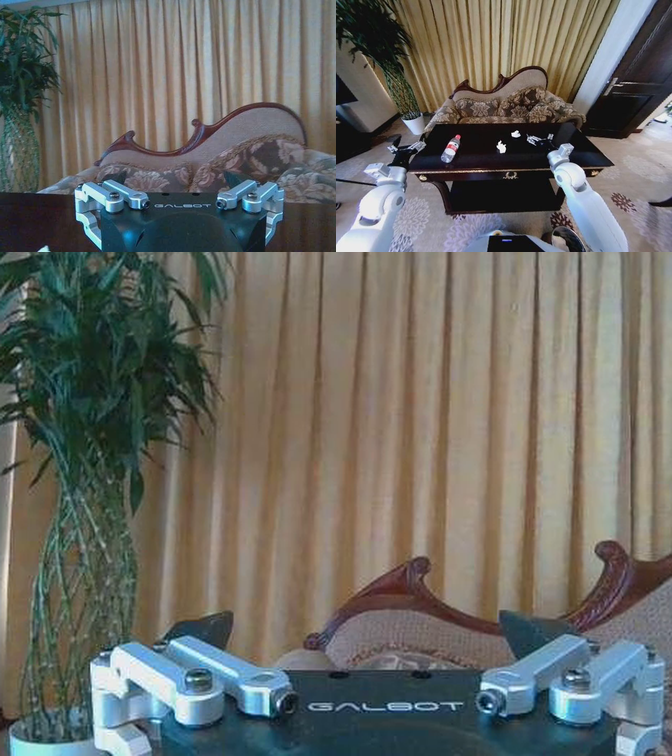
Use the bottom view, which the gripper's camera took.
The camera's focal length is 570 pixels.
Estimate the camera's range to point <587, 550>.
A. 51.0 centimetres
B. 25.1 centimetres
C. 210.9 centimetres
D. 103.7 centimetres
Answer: C
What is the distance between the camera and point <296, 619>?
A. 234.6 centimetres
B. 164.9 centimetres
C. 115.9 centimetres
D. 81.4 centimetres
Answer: A
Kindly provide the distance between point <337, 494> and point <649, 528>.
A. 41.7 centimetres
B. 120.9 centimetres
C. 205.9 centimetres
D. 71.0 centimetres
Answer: B
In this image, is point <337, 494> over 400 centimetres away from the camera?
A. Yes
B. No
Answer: B
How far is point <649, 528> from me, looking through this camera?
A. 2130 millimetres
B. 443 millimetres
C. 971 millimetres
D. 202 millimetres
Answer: A
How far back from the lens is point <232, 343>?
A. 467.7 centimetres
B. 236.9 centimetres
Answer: B
